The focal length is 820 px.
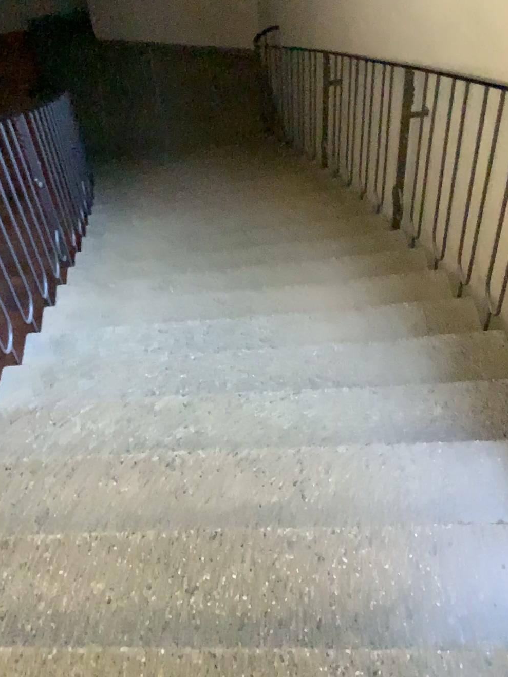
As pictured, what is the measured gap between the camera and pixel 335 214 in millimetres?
4534

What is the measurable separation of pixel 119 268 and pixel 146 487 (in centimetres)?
195

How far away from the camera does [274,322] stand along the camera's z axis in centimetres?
298

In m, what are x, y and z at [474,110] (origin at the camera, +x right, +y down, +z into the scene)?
(0.78, -0.81, 2.90)

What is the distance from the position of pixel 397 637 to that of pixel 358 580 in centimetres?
14

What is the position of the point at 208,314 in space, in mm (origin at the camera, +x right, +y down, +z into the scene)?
(-172, -90, 3099)

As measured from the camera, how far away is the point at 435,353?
103 inches

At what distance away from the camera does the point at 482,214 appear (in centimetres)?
279

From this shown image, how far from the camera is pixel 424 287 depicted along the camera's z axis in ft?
10.6

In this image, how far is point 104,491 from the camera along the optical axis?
1.96 m

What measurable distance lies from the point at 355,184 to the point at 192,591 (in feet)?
11.9

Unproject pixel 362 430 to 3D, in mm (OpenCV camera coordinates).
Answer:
(287, 243, 2171)

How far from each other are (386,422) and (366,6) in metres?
2.82

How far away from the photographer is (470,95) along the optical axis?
2973mm

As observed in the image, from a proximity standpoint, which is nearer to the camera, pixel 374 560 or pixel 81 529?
pixel 374 560

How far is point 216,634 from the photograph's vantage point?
151 centimetres

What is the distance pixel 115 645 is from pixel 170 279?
2.24 meters

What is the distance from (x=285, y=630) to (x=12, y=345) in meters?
1.55

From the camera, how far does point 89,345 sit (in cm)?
283

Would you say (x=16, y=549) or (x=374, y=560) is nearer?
(x=374, y=560)
